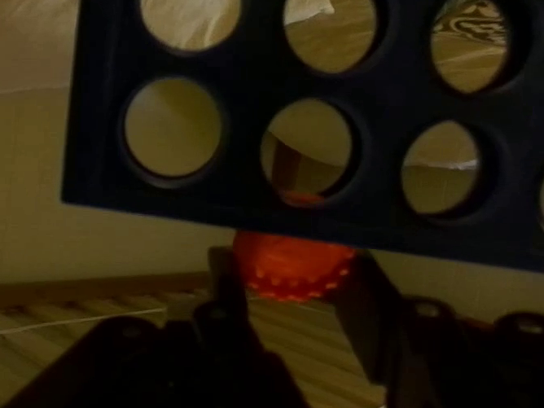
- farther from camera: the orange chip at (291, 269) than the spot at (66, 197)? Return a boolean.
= True
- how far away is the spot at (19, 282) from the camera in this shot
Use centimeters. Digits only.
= 139.8
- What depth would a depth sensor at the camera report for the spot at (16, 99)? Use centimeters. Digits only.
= 135.5
